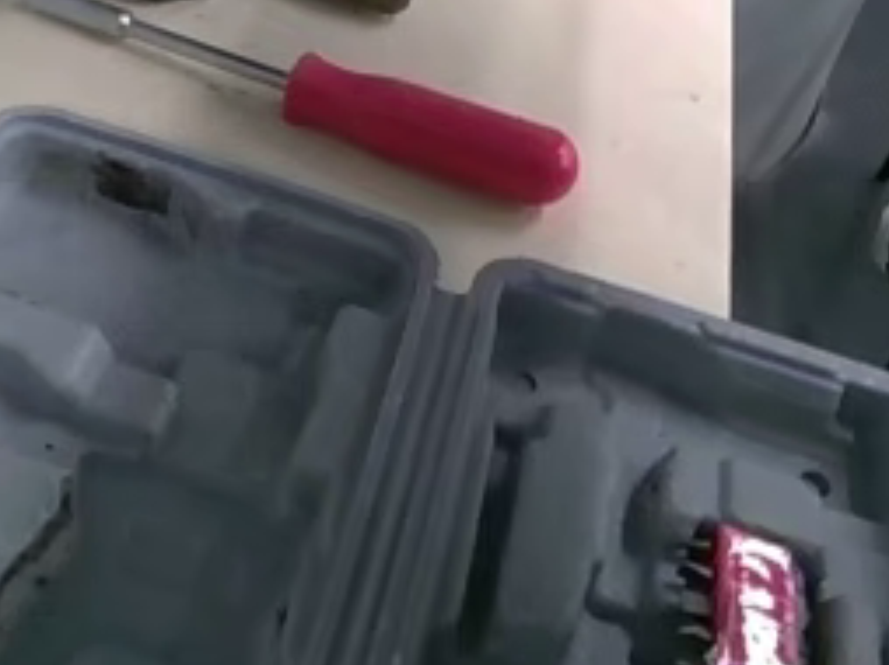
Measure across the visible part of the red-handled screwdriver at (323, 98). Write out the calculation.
Actual size ~ 16.9 cm
Endpoints: (24, 3), (574, 179)
Size in the image = sqrt((574 - 24)**2 + (179 - 3)**2) = 577 px
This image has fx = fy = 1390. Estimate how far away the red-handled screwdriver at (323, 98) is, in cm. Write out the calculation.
Depth = focal length * actual size / size in the image = 1390 * 16.9 / 577 = 40.7 cm
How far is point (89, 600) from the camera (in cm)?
25.1
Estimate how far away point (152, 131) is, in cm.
37.8
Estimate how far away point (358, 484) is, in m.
0.274
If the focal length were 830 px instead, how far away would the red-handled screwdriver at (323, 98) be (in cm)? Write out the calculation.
Depth = focal length * actual size / size in the image = 830 * 16.9 / 577 = 24.3 cm
